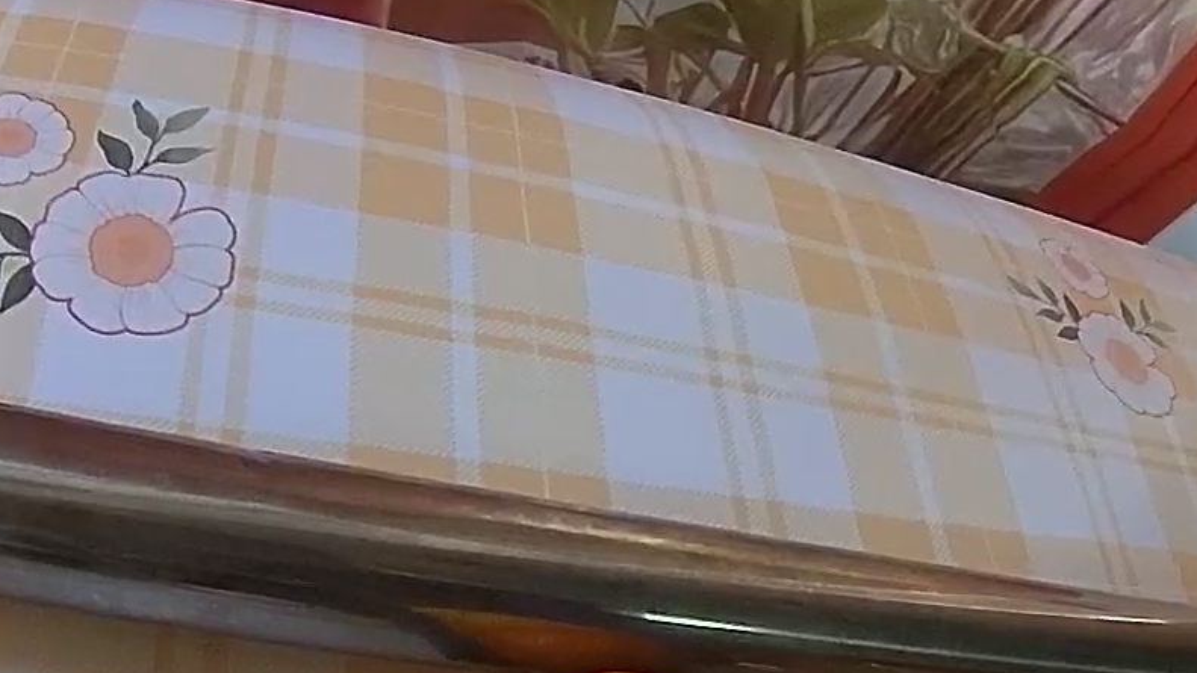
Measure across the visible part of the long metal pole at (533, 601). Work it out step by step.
Actual span ≈ 2.5 cm
Opposite edges: (522, 666), (550, 504)
Apparent span = sqrt((550 - 522)^2 + (666 - 504)^2) = 164 px
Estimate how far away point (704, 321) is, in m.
0.245
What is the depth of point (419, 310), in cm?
21.5
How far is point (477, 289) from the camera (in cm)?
22.3
